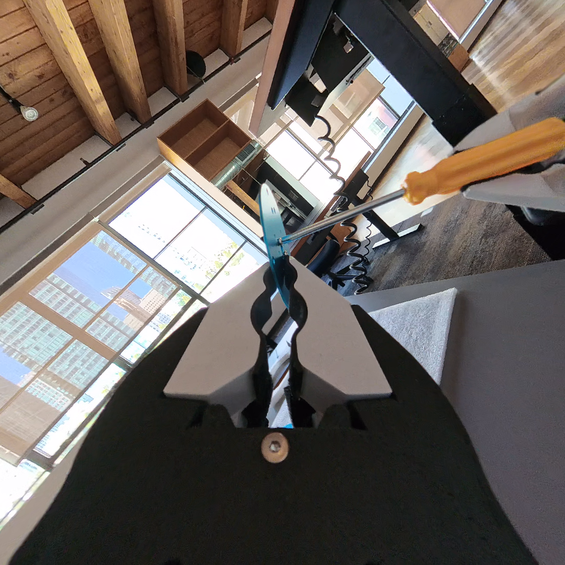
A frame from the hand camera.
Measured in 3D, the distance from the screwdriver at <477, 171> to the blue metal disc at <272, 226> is 105 millimetres.
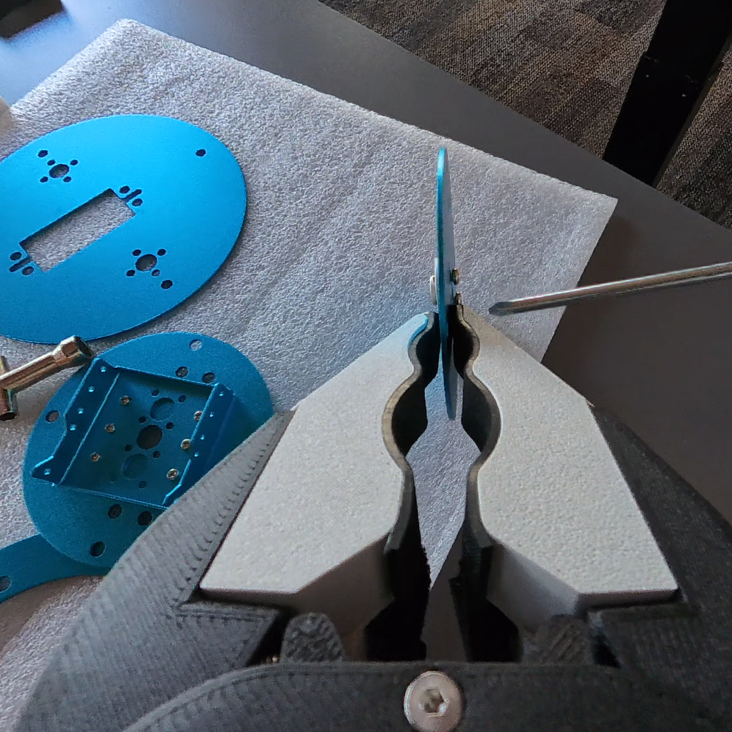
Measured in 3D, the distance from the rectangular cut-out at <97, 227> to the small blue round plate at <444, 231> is 175 millimetres.
